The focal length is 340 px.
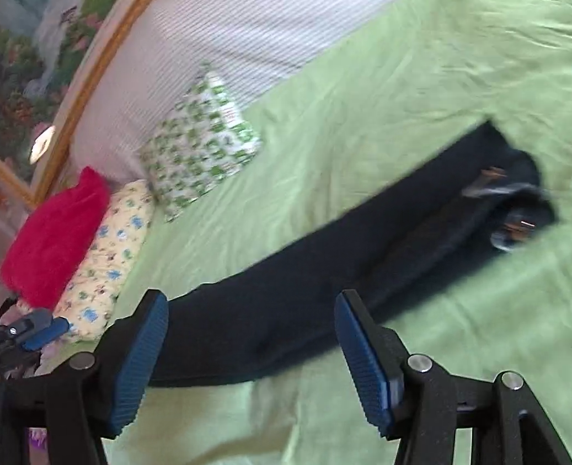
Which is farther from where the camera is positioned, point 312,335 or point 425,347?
point 312,335

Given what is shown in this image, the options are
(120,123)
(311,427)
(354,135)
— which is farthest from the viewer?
(120,123)

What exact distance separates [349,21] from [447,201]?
0.498 meters

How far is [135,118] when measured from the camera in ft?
2.501

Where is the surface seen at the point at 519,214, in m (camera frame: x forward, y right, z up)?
(0.173, 0.145, 0.008)

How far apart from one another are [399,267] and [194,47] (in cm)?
62.8

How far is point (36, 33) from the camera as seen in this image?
2.581ft

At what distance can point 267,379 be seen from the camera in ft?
1.003

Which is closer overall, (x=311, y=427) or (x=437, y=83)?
(x=311, y=427)

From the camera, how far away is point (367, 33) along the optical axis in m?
0.532

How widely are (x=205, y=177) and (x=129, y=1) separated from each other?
1.929 feet

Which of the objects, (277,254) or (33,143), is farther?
(33,143)

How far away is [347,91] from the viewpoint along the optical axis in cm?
54.0

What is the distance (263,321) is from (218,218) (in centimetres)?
33.3

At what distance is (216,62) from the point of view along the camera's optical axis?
64.3cm

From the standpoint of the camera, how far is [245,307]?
0.387 metres

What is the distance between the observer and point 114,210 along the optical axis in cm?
86.5

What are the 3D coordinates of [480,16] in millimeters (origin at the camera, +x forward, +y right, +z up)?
(335, 275, 281)

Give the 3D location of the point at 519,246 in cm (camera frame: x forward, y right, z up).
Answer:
(17.7, 14.8, -1.2)

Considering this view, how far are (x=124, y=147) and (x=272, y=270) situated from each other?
67.4 cm

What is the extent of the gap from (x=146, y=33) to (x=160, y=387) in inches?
27.87

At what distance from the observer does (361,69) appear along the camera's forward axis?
53.2 cm

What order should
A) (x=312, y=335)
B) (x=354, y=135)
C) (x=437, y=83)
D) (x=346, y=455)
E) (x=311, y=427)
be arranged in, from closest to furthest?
(x=346, y=455) → (x=311, y=427) → (x=312, y=335) → (x=437, y=83) → (x=354, y=135)
